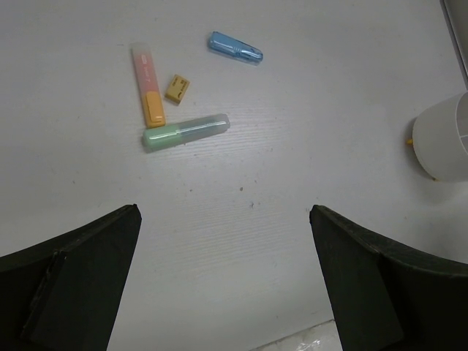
**What is the real-world size of the mint-green marker at pixel (170, 135) at its longest in metres?**
0.119 m.

**How far should the jaws open to grab the mint-green marker at pixel (170, 135) in metres?**
0.026 m.

**Distance of the round white divided cup at pixel (441, 127) relative to the yellow-orange marker at pixel (155, 117) in metres?**
0.441 m.

